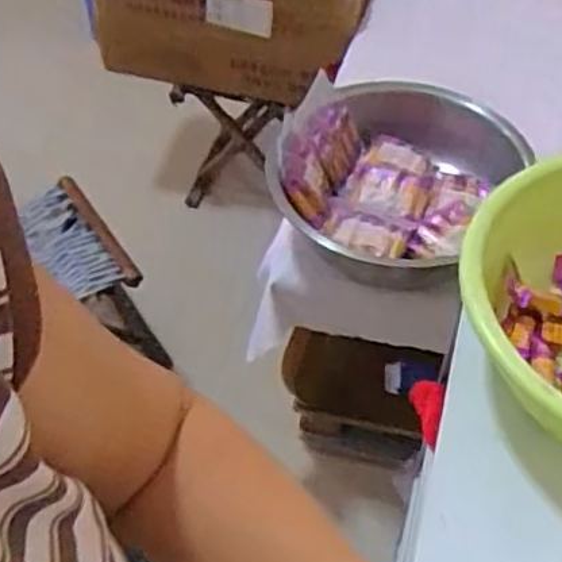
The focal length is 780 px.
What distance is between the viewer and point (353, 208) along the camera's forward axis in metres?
1.140

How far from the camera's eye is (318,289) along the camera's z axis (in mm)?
1160

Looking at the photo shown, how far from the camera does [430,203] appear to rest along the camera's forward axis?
1135 millimetres

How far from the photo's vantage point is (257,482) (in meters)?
0.365

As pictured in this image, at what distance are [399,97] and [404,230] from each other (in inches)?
9.03

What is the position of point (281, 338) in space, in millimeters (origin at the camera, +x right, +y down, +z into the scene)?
(2, 89, 1205)

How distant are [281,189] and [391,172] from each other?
0.170 metres

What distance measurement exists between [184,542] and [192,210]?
174.7 cm

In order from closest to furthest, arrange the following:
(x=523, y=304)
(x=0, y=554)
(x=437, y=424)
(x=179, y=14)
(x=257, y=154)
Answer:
(x=0, y=554), (x=523, y=304), (x=437, y=424), (x=179, y=14), (x=257, y=154)

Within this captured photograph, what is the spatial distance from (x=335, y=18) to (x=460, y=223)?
650mm

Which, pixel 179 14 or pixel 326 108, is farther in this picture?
pixel 179 14

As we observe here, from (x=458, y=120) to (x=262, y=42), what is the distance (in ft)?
1.837

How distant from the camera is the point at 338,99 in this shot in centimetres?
123.2

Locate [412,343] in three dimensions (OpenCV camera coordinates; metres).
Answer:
(0.197, 0.093, 1.145)

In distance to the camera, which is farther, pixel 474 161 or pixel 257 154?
pixel 257 154

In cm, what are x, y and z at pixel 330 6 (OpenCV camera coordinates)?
(10.0, -52.8, 156.8)

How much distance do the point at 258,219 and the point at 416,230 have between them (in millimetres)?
920

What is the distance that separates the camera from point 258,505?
355mm

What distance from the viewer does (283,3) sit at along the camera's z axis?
1.567m

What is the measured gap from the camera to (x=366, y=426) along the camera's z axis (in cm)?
138.1

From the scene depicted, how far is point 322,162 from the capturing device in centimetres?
119.5

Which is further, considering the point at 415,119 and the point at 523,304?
the point at 415,119

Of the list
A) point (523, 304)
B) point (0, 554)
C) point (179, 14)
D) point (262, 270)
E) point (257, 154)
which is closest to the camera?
point (0, 554)
